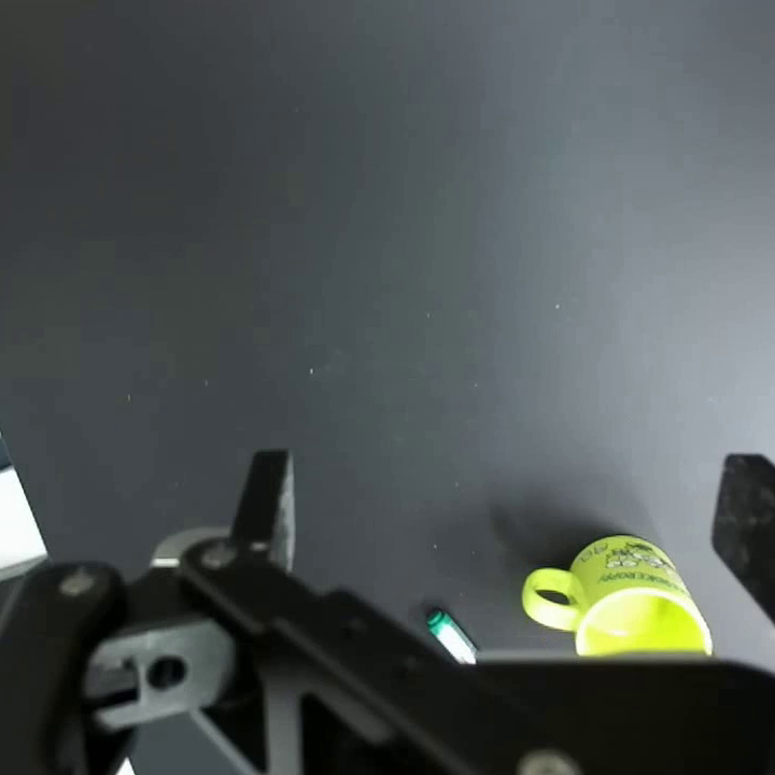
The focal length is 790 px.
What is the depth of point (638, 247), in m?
0.561
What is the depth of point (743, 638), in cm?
61.2
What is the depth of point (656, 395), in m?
0.582
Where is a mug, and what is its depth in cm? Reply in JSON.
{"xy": [650, 620], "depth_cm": 58.0}
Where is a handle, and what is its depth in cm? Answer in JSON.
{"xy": [550, 579], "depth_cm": 58.6}
